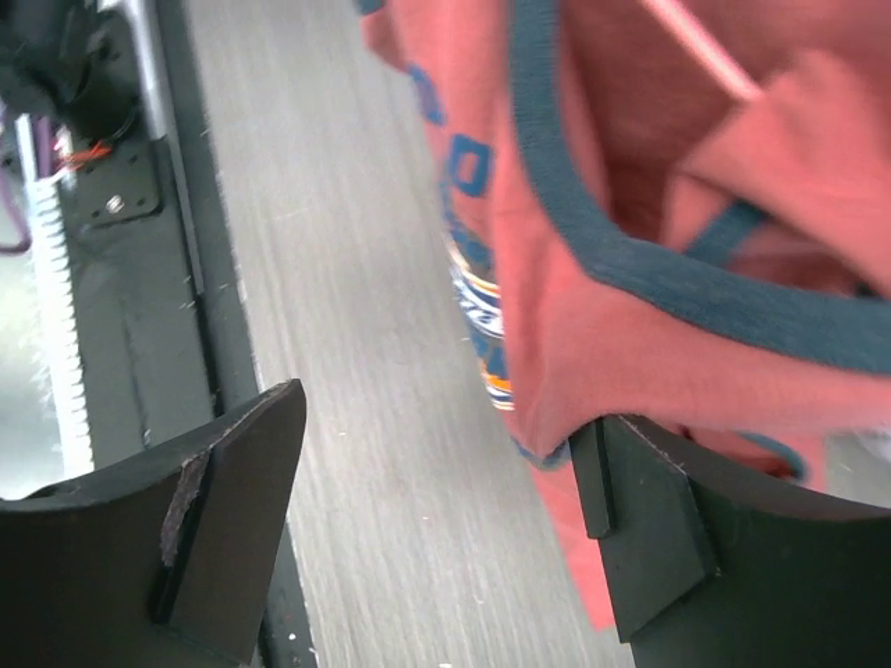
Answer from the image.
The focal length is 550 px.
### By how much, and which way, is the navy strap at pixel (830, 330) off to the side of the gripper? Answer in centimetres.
8.6 centimetres to the right

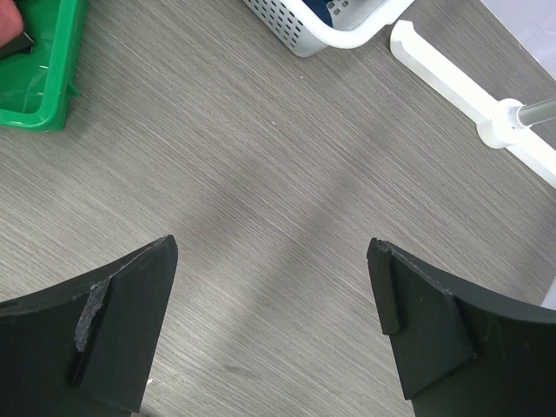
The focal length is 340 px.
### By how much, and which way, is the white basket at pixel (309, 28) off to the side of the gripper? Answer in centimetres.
2.6 centimetres to the right

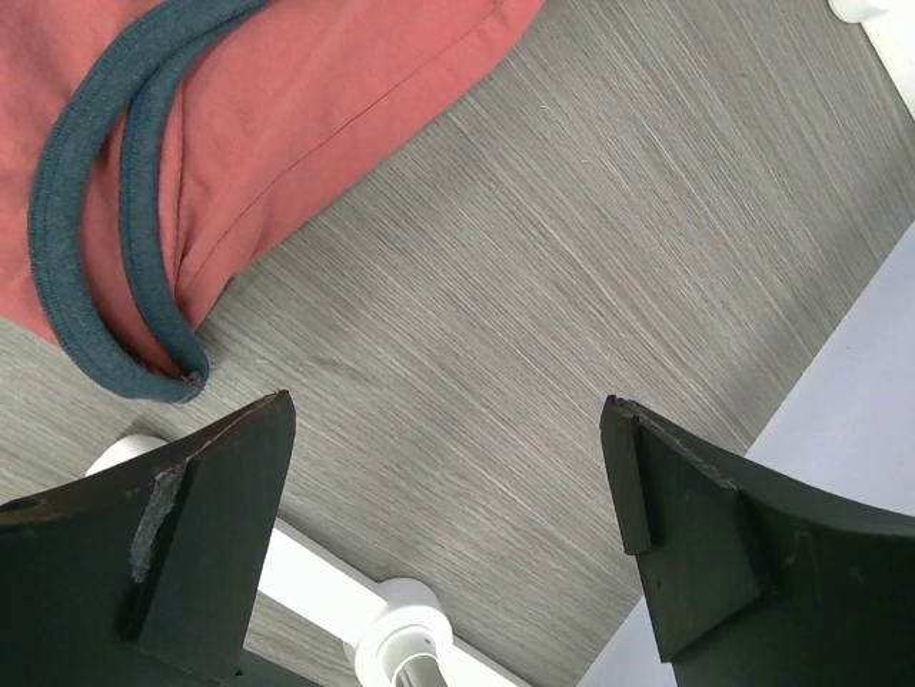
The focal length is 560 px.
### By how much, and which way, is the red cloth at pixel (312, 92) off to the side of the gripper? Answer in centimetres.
6.3 centimetres to the left

